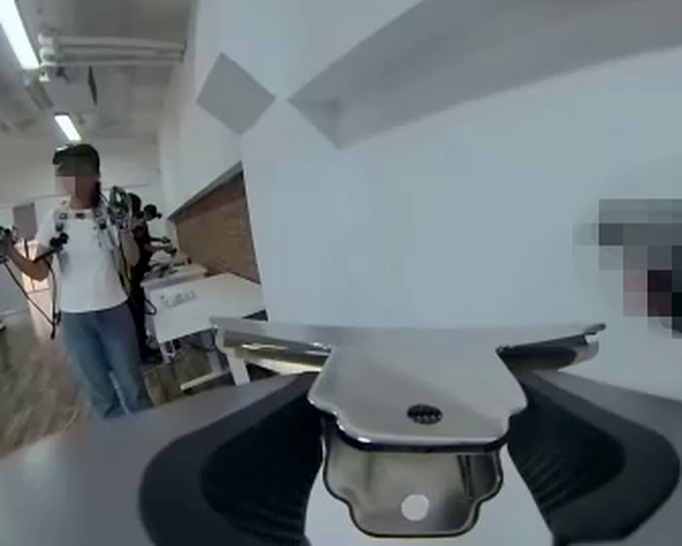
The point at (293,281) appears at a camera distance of 99 cm.
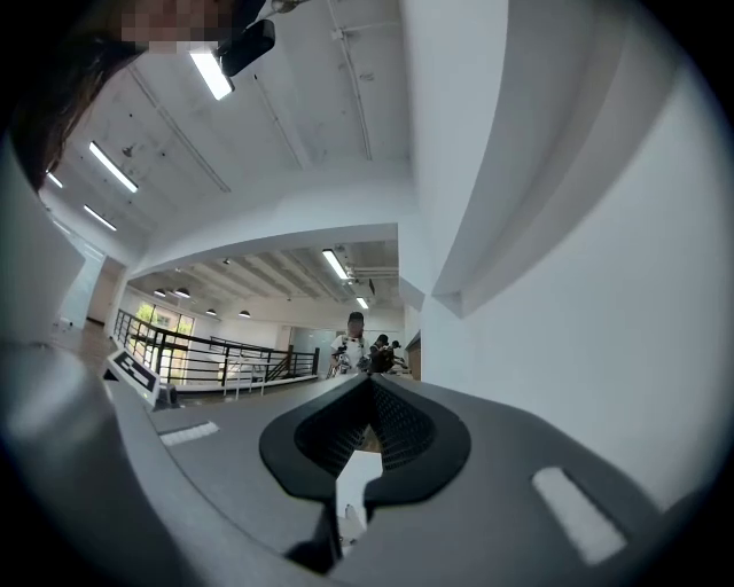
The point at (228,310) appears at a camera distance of 522 cm.
